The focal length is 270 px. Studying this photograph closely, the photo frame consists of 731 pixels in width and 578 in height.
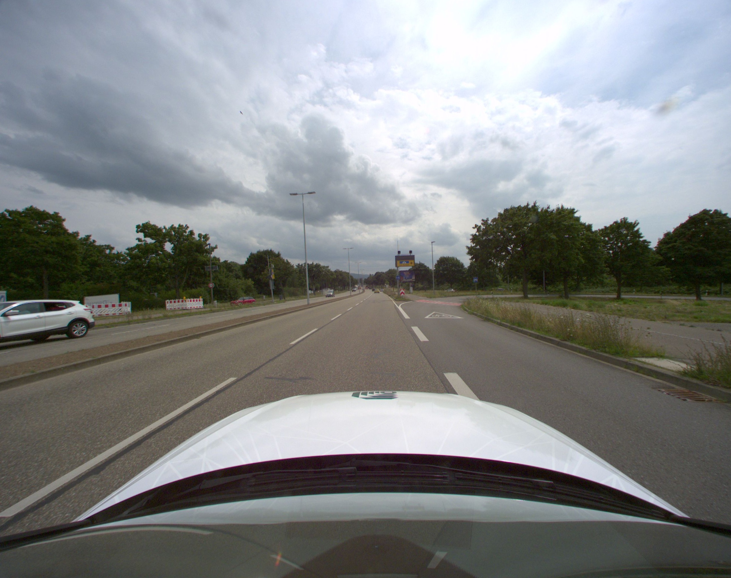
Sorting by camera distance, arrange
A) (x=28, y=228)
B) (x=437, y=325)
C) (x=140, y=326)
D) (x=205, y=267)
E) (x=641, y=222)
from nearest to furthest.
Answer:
(x=437, y=325)
(x=140, y=326)
(x=28, y=228)
(x=205, y=267)
(x=641, y=222)

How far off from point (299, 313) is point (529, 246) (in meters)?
32.1

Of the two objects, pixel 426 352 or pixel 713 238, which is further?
pixel 713 238

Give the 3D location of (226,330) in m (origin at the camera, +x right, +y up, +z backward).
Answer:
(-5.56, -1.64, -10.57)

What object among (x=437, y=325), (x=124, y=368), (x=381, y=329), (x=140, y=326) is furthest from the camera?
(x=140, y=326)

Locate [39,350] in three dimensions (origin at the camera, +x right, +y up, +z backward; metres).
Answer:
(-10.03, -1.88, -8.27)

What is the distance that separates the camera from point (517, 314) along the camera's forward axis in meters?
10.3

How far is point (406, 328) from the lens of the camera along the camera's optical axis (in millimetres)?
10385

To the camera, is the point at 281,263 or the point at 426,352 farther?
the point at 281,263

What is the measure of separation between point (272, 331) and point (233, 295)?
148 feet

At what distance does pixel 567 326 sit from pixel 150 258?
4173cm

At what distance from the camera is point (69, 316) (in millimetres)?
10466

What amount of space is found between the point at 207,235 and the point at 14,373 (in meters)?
39.7

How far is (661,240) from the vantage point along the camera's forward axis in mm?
45233

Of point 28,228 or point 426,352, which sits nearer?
point 426,352

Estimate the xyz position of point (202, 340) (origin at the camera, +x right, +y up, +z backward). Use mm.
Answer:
(-5231, -1637, -8490)

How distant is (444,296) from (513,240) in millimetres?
12762

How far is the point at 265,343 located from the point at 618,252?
5851cm

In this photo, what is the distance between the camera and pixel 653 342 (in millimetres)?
6410

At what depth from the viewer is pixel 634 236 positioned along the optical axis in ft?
148

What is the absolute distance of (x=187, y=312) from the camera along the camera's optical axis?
25.2 m

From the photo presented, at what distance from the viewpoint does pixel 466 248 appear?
43088 millimetres

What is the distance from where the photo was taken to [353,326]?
36.5ft
